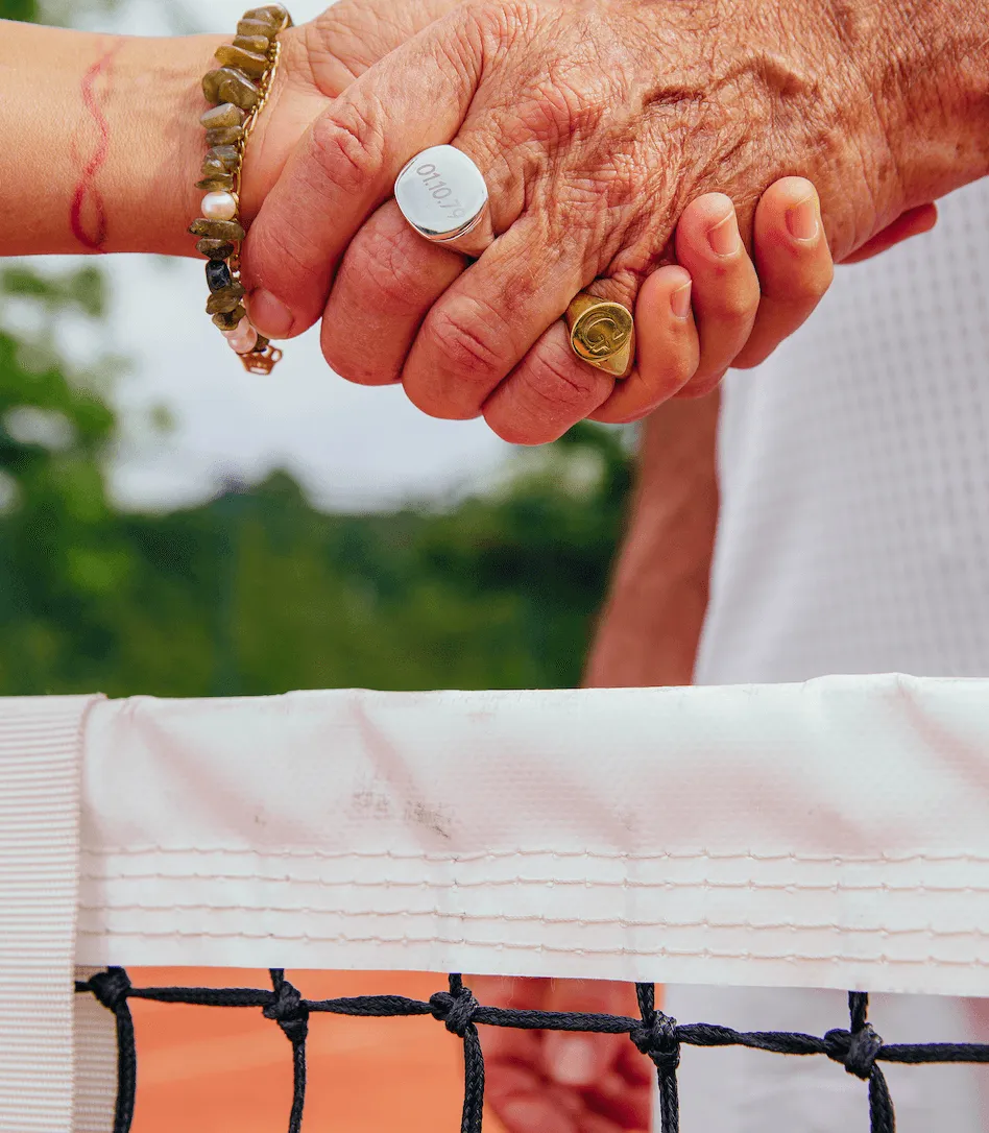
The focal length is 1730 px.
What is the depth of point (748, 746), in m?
0.313
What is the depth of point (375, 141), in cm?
38.1
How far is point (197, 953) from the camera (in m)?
0.344
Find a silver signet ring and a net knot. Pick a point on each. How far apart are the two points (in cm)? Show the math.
Silver signet ring: pixel (445, 199), depth: about 37.7 cm
Net knot: pixel (289, 1012), depth: about 34.0 cm
Difference across the image: about 17.0 cm
Depth difference = 37.7 - 34.0 = 3.7 cm
Straight-line distance = sqrt(difference across the image^2 + depth difference^2) = sqrt(17.0^2 + 3.7^2) = 17.4 cm
